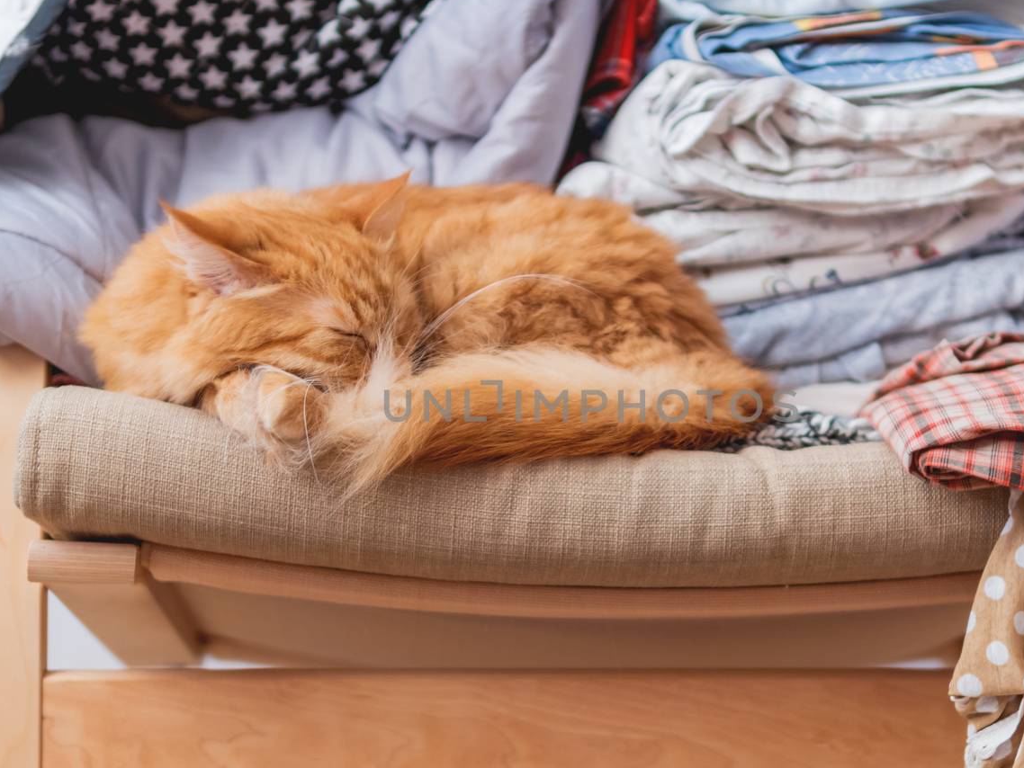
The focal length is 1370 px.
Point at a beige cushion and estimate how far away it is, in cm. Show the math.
Pixel: (500, 509)
Edge pixels: (18, 473), (997, 531)
Size in pixels = sqrt((997 - 18)^2 + (531 - 473)^2) = 981 px
Physical size: about 49.2 cm
Depth = focal length * physical size / size in pixels = 1370 * 49.2 / 981 = 68.7 cm
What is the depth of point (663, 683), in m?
0.790
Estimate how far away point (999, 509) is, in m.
0.721
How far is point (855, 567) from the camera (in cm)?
71.3
